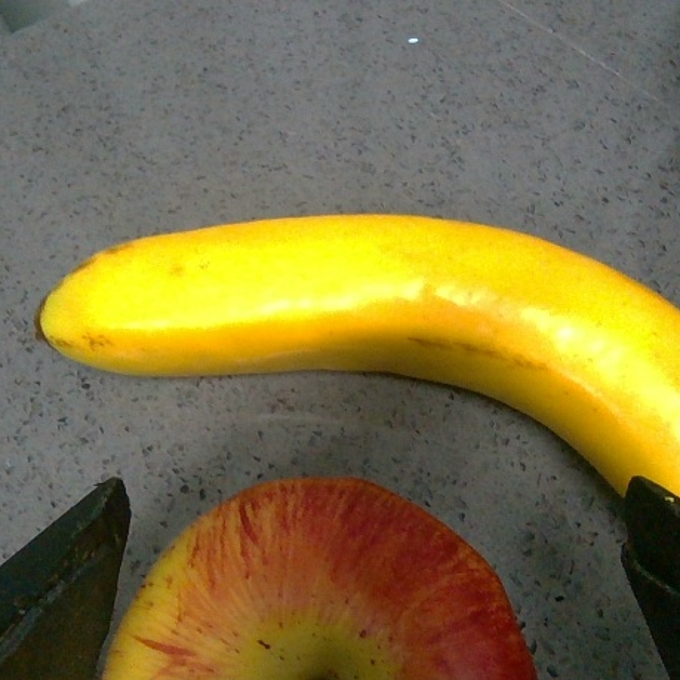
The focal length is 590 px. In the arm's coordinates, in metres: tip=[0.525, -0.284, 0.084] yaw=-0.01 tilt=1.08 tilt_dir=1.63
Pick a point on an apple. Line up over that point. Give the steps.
Apple: at (328, 609)
Where the gripper would land: (363, 488)
Error right in the image ≈ -0.005 m
Error up in the image ≈ -0.021 m
Image right, in the arm's axes = (cos(yaw), sin(yaw)) = (cos(-0.01), sin(-0.01)) = (1.000, -0.010)
Image up, in the arm's axes = (-sin(yaw), cos(yaw)) = (0.010, 1.000)
Move = error right × image right + error up × image up = -0.005 × (1.000, -0.010) + (-0.021) × (0.010, 1.000) = (-0.005, -0.021) m
Goal = tip + move = (0.525, -0.284) + (-0.005, -0.021) = (0.520, -0.305) m
Distance to move = √((-0.005)² + (-0.021)²) = 0.022 m
Lined up before moving (within 0.02 m)? 0.022 ≥ 0.02, so no
